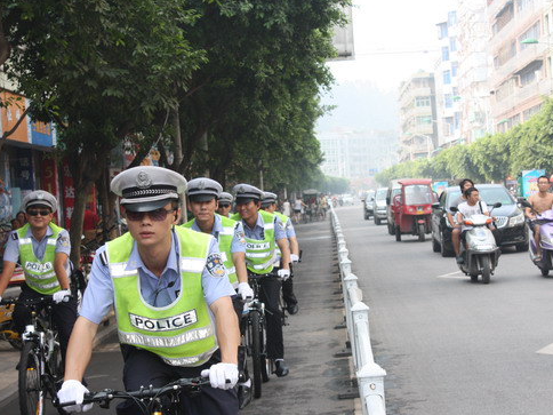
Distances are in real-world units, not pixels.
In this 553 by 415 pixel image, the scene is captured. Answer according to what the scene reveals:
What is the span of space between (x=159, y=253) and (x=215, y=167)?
89.4ft

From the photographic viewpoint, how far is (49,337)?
8472 millimetres

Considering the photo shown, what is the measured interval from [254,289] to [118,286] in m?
5.52

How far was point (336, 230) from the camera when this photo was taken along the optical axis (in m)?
24.3

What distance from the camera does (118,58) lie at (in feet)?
49.9

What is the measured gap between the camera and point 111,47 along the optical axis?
13.6 meters

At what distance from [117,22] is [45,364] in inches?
219

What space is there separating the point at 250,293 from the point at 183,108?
1836 centimetres

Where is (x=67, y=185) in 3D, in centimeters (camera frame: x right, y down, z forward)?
(-571, -59, 2855)

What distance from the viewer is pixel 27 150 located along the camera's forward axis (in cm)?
2522

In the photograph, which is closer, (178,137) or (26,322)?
(26,322)

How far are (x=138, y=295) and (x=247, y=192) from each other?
561 centimetres

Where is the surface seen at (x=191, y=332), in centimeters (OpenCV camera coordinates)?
(-35, 51, 421)

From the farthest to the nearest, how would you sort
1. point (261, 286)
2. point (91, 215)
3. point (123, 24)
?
point (91, 215) > point (123, 24) > point (261, 286)

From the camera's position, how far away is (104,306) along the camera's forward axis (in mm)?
4158

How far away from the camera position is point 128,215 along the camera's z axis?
4.13 meters

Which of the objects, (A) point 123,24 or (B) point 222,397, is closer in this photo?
(B) point 222,397

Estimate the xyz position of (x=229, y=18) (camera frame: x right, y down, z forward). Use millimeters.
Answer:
(-926, -3685, 20327)

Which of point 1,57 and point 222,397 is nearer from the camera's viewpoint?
point 222,397

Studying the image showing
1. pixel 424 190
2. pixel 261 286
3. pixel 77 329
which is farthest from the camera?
pixel 424 190

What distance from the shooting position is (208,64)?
22.1 meters

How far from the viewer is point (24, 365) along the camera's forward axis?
7.77 metres

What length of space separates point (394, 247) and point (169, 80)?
15.7m
